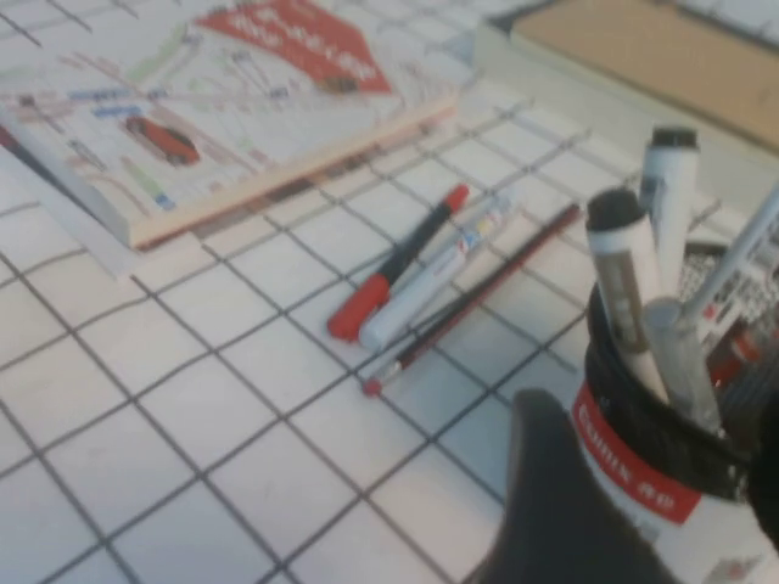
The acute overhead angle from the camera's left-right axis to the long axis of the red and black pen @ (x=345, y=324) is 60°.
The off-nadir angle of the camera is 47°.
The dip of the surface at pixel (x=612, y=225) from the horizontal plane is 56°.
